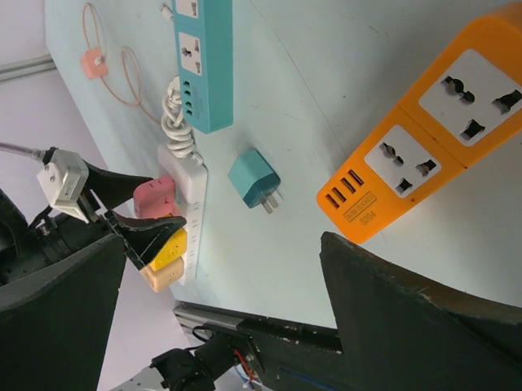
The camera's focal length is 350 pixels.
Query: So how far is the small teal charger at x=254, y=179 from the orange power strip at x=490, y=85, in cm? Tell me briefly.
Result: The small teal charger at x=254, y=179 and the orange power strip at x=490, y=85 are 20.7 centimeters apart.
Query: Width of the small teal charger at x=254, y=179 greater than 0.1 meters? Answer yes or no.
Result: No.
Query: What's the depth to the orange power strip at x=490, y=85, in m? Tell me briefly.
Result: The orange power strip at x=490, y=85 has a depth from the camera of 0.151 meters.
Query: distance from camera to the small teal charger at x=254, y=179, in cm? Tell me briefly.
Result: Along the camera's viewing axis, the small teal charger at x=254, y=179 is 33.7 centimeters out.
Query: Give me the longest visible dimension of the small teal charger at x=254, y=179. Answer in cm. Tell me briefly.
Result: The maximum extent of the small teal charger at x=254, y=179 is roughly 6.0 centimeters.
